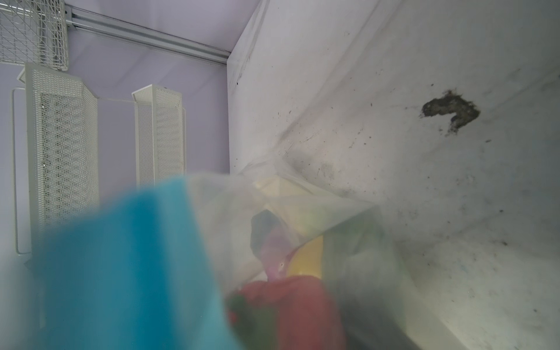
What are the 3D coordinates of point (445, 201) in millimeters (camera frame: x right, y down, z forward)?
(116, 21, 135)

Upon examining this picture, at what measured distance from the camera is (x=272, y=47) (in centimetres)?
34.5

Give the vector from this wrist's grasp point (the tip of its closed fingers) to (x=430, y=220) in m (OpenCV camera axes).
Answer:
(0.113, -0.016, 0.049)

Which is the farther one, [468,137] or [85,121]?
[85,121]

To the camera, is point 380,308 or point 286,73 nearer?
point 380,308

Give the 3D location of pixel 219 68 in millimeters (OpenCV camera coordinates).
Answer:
(-180, -294, 615)

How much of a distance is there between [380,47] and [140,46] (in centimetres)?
60.9

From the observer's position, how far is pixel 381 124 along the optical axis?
174mm

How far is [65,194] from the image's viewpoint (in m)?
0.365

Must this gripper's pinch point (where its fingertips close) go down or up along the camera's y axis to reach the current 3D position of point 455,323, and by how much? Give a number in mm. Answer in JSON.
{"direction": "down", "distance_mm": 47}

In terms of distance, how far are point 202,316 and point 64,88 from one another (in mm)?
473

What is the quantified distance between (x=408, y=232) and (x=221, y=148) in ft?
1.781

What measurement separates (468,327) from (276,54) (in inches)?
14.36

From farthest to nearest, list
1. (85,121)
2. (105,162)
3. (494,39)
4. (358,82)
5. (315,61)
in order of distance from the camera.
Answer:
(105,162)
(85,121)
(315,61)
(358,82)
(494,39)

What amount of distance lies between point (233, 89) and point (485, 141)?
522 mm

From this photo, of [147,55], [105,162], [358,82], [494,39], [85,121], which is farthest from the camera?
[147,55]

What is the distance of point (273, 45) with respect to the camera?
340 millimetres

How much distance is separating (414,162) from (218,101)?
57.7 cm

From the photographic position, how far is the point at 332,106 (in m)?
0.225

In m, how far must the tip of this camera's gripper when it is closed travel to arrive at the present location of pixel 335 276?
0.083

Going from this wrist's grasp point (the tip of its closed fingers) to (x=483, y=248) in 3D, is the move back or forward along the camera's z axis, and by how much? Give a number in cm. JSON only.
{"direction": "forward", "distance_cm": 2.5}

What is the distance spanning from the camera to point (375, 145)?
7.06 inches

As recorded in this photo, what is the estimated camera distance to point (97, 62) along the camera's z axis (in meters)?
0.482

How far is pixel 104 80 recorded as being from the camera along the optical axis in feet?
1.599

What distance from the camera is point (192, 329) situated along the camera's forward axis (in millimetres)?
67

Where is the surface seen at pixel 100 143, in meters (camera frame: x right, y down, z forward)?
(-0.423, -0.056, 0.471)

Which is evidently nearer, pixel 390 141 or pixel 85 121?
pixel 390 141
